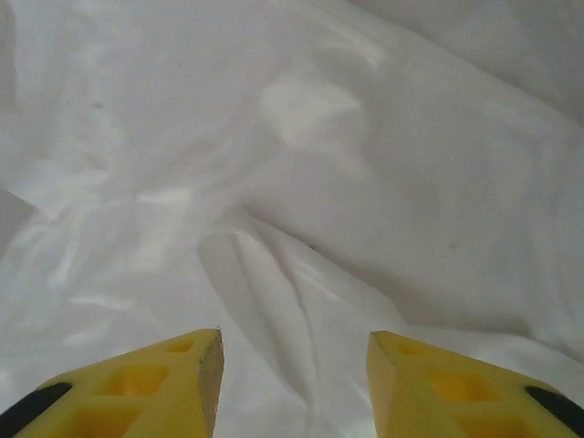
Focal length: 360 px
The distance from the camera to the spot at pixel x=404, y=213 comes out to 160 millimetres.
The distance from the camera to the spot at pixel x=574, y=250 comes out to 135 millimetres.
The spot at pixel x=291, y=376 has a depth from the camera of 214 millimetres.
For the spot at pixel x=22, y=164 versus the spot at pixel x=126, y=46, closer to the camera is the spot at pixel x=126, y=46.
The depth at the spot at pixel x=206, y=201 is 207 millimetres.
Looking through the camera, the spot at pixel x=175, y=126 is about 203 millimetres away.
The vector from the spot at pixel x=404, y=213 to the spot at pixel x=291, y=376 has a length of 122 millimetres.
The segment joining the spot at pixel x=574, y=250 and the spot at pixel x=175, y=126 has a length of 197 millimetres.
